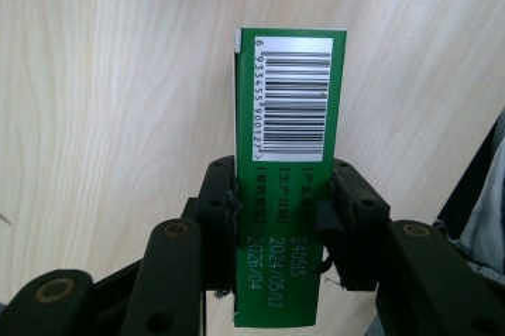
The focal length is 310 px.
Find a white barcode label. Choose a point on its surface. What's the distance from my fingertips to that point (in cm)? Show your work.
Where the fingertips would meet: at (278, 184), depth ≈ 11.2 cm
White barcode label: at (294, 58), depth ≈ 8.1 cm
Ahead = object depth - fingertip depth = 8.1 - 11.2 = -3.1 cm
Right of the fingertips ≈ 0.1 cm
Down from the fingertips ≈ -3.5 cm
Straight-line distance = √(ahead² + right² + down²) = √((-3.1)² + 0.1² + (-3.5)²) = 4.7 cm
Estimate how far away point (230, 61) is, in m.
0.24
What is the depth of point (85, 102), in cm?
25.8
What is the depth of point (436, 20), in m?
0.21
